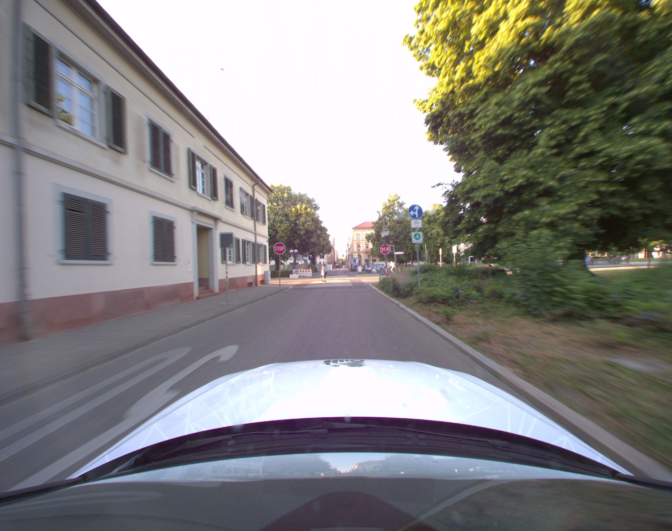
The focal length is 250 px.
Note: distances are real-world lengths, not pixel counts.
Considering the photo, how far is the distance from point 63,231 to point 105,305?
2164 millimetres

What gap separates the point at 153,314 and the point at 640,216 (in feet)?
54.9

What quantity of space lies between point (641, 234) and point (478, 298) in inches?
250

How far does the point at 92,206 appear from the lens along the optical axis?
6.86 m

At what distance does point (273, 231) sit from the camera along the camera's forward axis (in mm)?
36825

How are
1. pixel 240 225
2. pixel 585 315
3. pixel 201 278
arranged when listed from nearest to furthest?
pixel 585 315, pixel 201 278, pixel 240 225

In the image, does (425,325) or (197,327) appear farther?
(197,327)

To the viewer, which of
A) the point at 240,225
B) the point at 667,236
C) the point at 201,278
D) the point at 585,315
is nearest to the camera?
the point at 585,315

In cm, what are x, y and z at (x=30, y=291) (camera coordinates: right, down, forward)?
(-663, 57, 538)

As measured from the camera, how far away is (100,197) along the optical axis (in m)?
7.07

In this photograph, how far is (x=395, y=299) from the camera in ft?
34.1

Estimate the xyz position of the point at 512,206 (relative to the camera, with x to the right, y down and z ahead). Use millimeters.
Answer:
(6050, -1984, 8848)

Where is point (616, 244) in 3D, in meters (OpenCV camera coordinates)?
(12.70, -0.90, 11.60)

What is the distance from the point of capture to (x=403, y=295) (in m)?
10.5

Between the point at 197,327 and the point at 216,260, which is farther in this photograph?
the point at 216,260

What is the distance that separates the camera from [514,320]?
18.0 ft

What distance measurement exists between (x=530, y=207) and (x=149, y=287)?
43.9ft

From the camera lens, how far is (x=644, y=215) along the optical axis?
28.3 ft

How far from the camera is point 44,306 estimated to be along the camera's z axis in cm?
567

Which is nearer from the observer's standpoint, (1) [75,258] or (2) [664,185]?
(1) [75,258]

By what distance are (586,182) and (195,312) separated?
13.3 metres

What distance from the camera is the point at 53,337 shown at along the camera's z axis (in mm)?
5596

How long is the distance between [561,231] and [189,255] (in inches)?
542
